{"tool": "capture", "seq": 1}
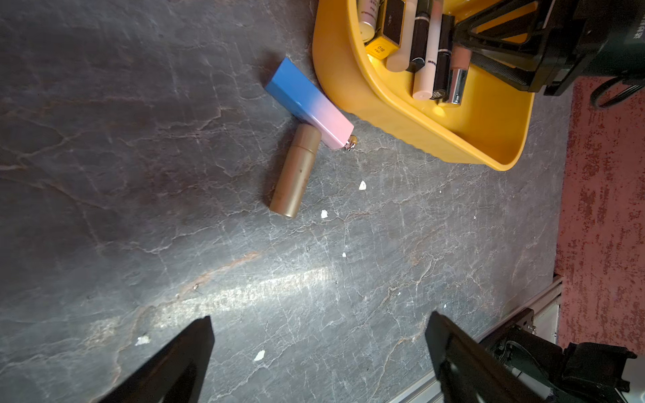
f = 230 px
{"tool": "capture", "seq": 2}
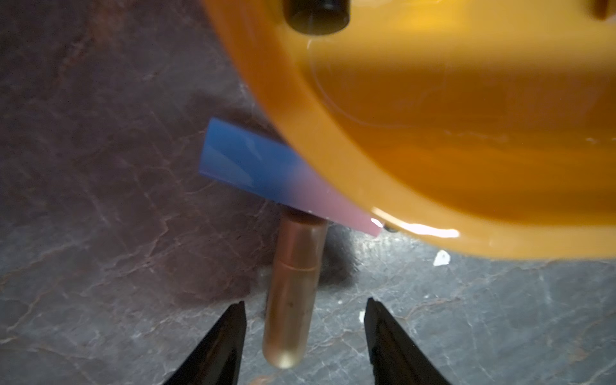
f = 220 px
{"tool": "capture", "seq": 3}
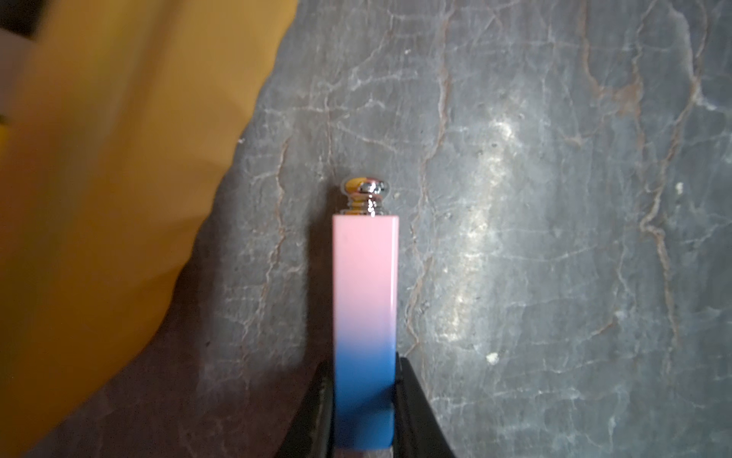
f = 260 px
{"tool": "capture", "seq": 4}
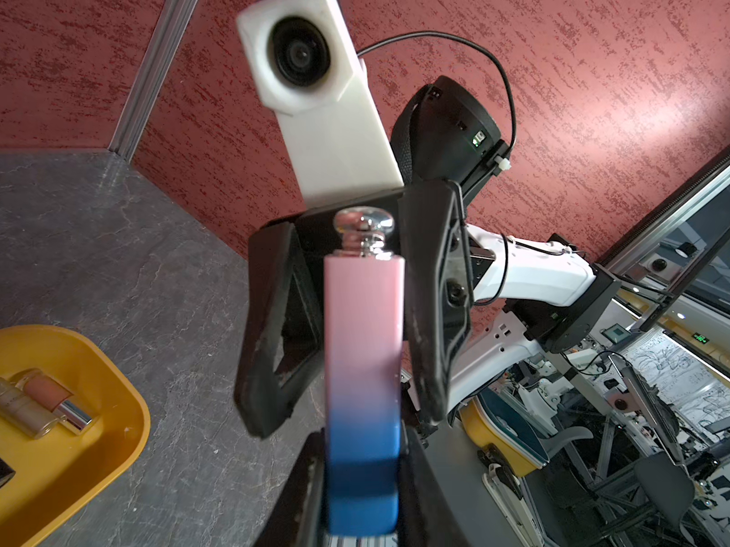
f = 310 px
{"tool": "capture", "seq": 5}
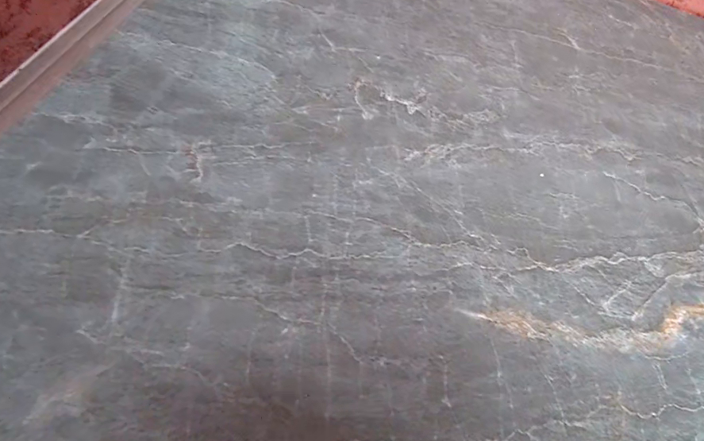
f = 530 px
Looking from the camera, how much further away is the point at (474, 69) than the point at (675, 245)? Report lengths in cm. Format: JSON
{"value_cm": 6.1}

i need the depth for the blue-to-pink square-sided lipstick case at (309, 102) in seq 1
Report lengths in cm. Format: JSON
{"value_cm": 16.1}

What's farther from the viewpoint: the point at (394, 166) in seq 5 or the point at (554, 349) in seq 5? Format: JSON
{"value": "point at (394, 166) in seq 5"}

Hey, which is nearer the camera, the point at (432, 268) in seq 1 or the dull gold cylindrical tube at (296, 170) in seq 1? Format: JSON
{"value": "dull gold cylindrical tube at (296, 170) in seq 1"}

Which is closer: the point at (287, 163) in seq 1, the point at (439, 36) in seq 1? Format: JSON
{"value": "point at (287, 163) in seq 1"}

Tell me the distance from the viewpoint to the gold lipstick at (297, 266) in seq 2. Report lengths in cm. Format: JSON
{"value_cm": 8.5}

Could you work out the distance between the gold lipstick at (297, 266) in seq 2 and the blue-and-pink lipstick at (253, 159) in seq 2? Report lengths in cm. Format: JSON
{"value_cm": 4.2}

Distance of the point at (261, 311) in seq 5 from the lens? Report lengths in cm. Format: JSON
{"value_cm": 21.6}

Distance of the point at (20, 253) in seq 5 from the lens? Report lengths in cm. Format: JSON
{"value_cm": 22.1}

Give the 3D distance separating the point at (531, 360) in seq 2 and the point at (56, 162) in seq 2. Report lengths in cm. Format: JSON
{"value_cm": 26.4}

